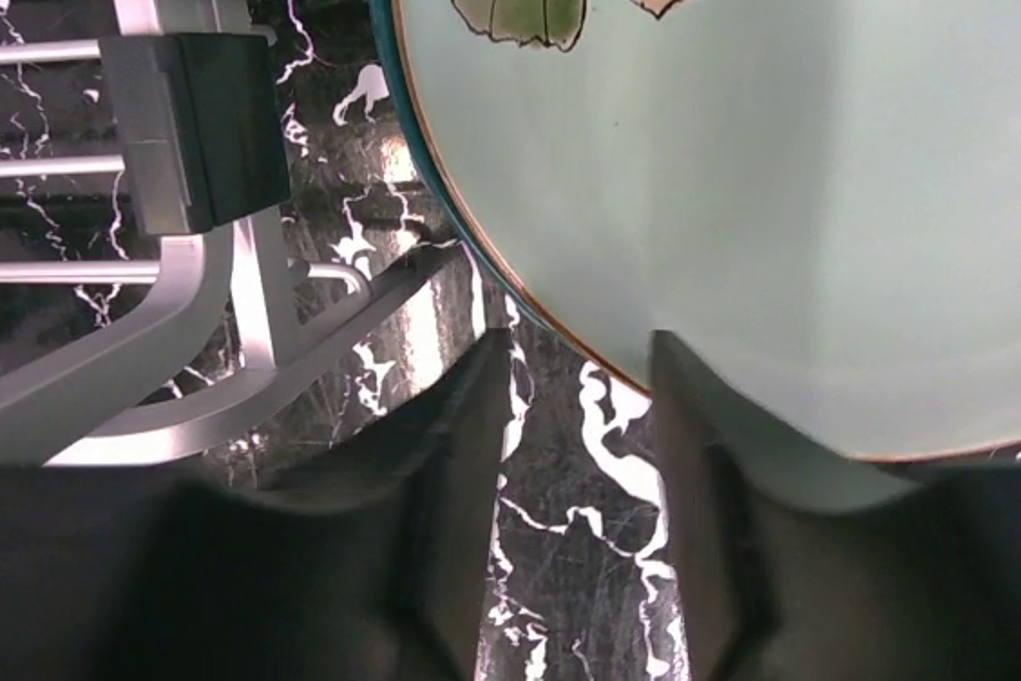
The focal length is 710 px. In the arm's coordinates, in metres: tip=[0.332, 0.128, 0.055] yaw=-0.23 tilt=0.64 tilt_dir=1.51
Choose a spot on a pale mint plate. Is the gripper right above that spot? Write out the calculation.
Pale mint plate: at (869, 138)
Going straight down, the gripper lands at: (591, 312)
Offset right in the image ≈ 0.064 m
Offset up in the image ≈ 0.041 m
Image right, in the arm's axes = (cos(yaw), sin(yaw)) = (cos(-0.23), sin(-0.23)) = (0.974, -0.228)
Image up, in the arm's axes = (-sin(yaw), cos(yaw)) = (0.228, 0.974)
Move = offset right × image right + offset up × image up = 0.064 × (0.974, -0.228) + 0.041 × (0.228, 0.974) = (0.072, 0.025) m
Target = tip + move = (0.332, 0.128) + (0.072, 0.025) = (0.404, 0.153) m
Distance to move = √(0.072² + 0.025²) = 0.076 m
Lined up (within 0.02 m)? 0.076 ≥ 0.02, so no
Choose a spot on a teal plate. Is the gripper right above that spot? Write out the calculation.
Teal plate: at (381, 11)
Going straight down, the gripper lands at: (591, 312)
Offset right in the image ≈ -0.042 m
Offset up in the image ≈ 0.069 m
Image right, in the arm's axes = (cos(yaw), sin(yaw)) = (cos(-0.23), sin(-0.23)) = (0.974, -0.228)
Image up, in the arm's axes = (-sin(yaw), cos(yaw)) = (0.228, 0.974)
Move = offset right × image right + offset up × image up = -0.042 × (0.974, -0.228) + 0.069 × (0.228, 0.974) = (-0.025, 0.077) m
Target = tip + move = (0.332, 0.128) + (-0.025, 0.077) = (0.307, 0.205) m
Distance to move = √((-0.025)² + 0.077²) = 0.081 m
Lined up (within 0.02 m)? 0.081 ≥ 0.02, so no
